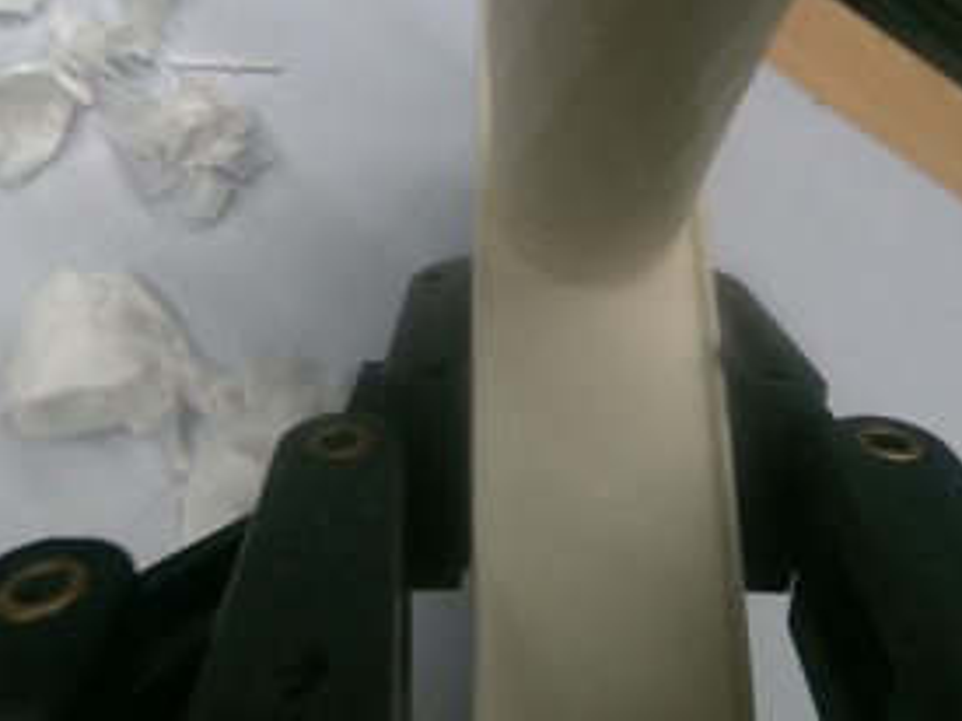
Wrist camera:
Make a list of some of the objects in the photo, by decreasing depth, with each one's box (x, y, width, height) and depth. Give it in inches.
1. crumpled white tissue: [45, 7, 84, 73], 7.3 in
2. crumpled white tissue: [105, 80, 171, 144], 7.2 in
3. crumpled white tissue: [182, 350, 168, 192], 6.2 in
4. crumpled white tissue: [0, 270, 203, 171], 5.3 in

